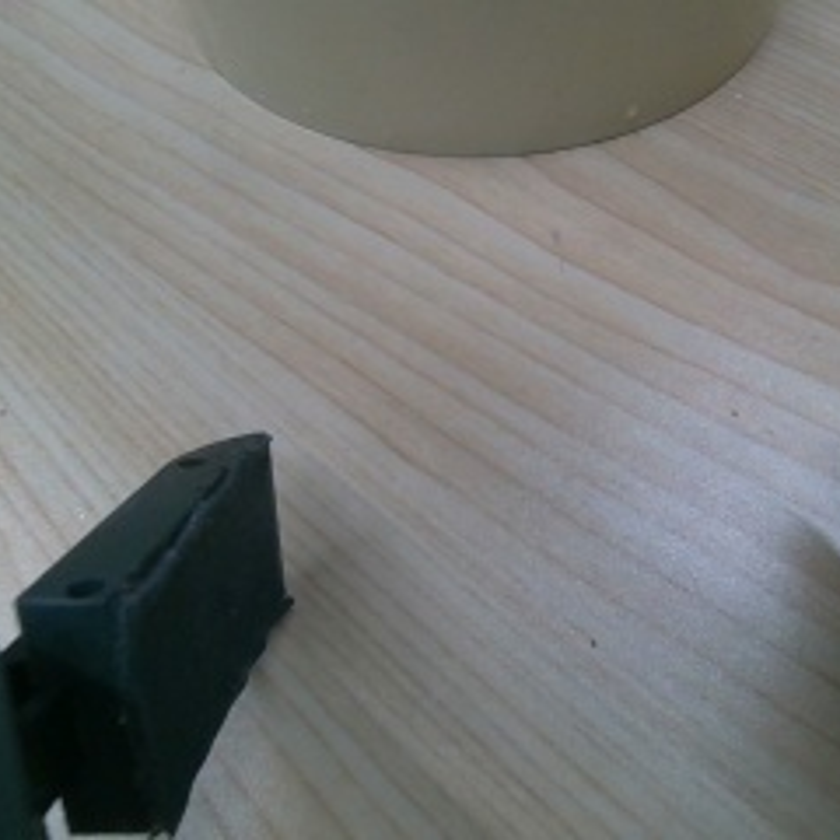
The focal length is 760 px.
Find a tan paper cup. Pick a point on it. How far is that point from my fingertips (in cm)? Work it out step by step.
Where the fingertips would meet: at (566, 464), depth ≈ 11.2 cm
Tan paper cup: at (442, 78), depth ≈ 12.9 cm
Forward = object depth − fingertip depth = 12.9 − 11.2 = 1.7 cm
Right of the fingertips ≈ -2.0 cm
Down from the fingertips ≈ -6.4 cm
Straight-line distance = √(forward² + right² + down²) = √(1.7² + (-2.0)² + (-6.4)²) = 6.9 cm
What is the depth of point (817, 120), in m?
0.146
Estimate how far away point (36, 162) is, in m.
0.141
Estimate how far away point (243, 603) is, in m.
0.078
